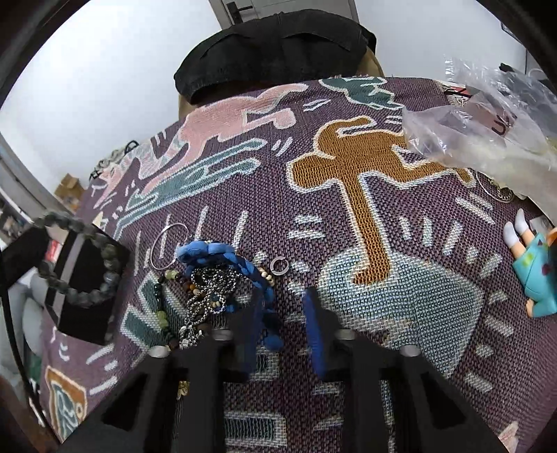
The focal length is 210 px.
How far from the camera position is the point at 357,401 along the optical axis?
47mm

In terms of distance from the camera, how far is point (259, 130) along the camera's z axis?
246 mm

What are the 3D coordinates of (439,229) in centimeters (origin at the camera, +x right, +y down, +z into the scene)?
(11.3, -0.8, 12.3)

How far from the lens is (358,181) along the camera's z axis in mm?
163

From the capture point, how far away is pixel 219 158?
0.772 ft

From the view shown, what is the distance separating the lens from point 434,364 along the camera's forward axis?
83 mm

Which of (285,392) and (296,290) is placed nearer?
(285,392)

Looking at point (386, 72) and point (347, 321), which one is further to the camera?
point (386, 72)

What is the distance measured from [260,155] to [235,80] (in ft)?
1.052

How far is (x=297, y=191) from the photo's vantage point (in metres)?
0.174

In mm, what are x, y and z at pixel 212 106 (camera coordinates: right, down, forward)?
(-111, -212, 281)

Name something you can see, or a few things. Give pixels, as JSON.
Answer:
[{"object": "grey bead bracelet", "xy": [78, 260]}]

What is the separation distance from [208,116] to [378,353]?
1.164 ft

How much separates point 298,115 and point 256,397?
0.965 feet

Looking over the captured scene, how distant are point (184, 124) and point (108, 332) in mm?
319

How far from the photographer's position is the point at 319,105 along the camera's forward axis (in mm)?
240

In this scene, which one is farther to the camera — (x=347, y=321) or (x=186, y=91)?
(x=186, y=91)

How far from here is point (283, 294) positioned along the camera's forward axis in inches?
5.22
